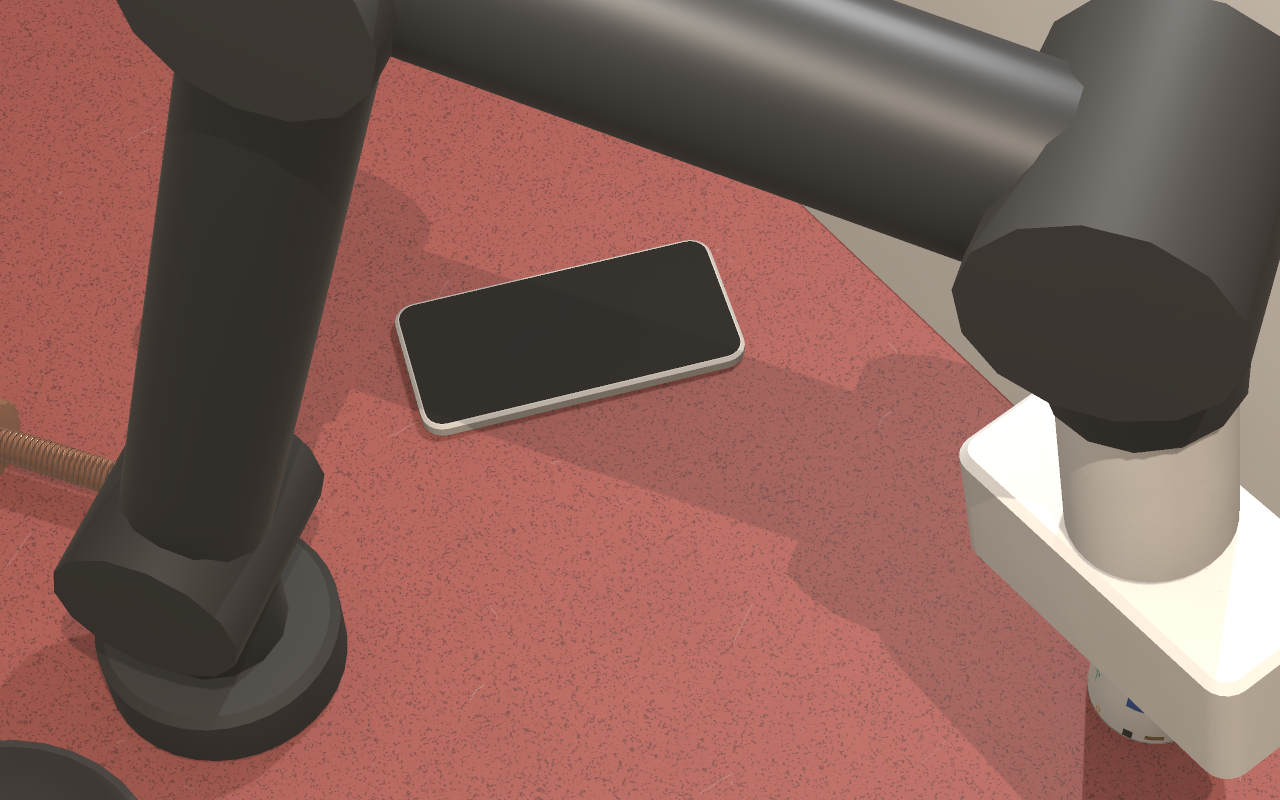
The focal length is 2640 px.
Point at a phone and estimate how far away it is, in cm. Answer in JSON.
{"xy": [568, 337], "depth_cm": 122.5}
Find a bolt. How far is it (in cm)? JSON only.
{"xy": [48, 454], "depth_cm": 117.2}
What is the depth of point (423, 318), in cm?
123.4
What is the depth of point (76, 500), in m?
1.189
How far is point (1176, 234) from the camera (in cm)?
65.8
